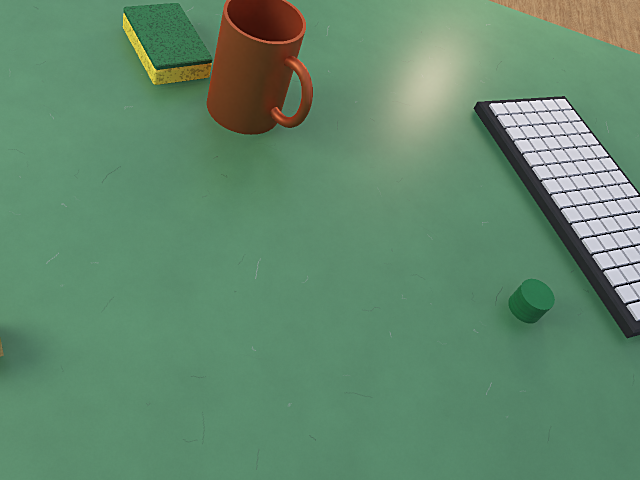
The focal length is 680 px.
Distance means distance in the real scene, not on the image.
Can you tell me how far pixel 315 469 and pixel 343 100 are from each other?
0.395 metres

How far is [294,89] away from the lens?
706 mm

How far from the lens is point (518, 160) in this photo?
714mm

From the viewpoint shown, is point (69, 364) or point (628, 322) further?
point (628, 322)

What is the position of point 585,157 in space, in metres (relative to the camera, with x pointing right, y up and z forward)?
(0.291, 0.090, 0.742)

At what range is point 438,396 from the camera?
53.0 cm

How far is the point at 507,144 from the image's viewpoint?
2.381 ft

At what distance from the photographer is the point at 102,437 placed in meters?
0.443

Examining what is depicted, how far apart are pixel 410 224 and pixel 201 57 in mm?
259

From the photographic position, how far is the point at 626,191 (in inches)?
28.52

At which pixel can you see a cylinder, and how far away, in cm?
[531,301], 58.4 cm

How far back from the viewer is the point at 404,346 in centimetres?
54.9

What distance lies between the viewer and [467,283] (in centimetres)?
60.8

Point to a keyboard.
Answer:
[576,194]

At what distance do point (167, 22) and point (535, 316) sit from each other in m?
0.451

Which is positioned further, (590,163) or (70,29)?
(590,163)

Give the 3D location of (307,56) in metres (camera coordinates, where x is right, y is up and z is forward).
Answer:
(-0.014, 0.202, 0.746)

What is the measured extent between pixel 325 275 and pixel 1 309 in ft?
0.815

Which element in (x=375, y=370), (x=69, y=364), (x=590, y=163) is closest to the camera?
(x=69, y=364)
